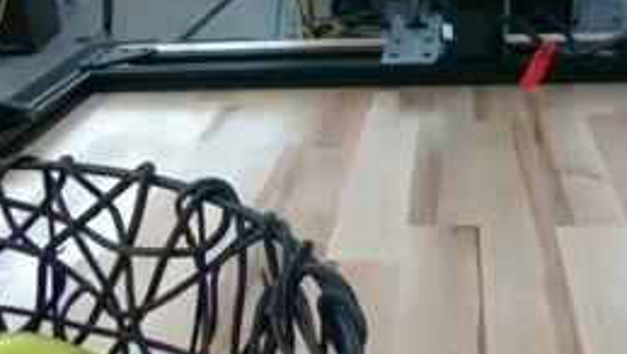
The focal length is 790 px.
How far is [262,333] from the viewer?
0.778ft

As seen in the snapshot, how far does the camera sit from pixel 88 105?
2.491 ft

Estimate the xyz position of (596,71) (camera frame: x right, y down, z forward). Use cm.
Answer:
(26.3, -9.6, 73.0)

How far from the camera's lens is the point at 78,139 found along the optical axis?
677 mm

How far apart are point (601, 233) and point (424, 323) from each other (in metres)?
0.144

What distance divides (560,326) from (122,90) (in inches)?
21.14

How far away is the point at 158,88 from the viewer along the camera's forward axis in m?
0.790

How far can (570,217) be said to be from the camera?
0.489 metres

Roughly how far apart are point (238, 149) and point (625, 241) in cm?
30.4

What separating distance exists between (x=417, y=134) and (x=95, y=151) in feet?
0.848

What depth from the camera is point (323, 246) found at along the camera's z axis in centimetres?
47.7

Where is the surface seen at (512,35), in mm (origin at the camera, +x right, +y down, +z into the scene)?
(198, -139, 789)

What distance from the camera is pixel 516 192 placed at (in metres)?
0.527

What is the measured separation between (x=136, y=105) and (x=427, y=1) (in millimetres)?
289

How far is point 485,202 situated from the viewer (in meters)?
0.515

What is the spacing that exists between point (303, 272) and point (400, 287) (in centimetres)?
20.9

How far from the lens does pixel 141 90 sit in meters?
0.791

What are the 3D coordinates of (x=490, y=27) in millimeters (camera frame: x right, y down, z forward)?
(162, -134, 728)
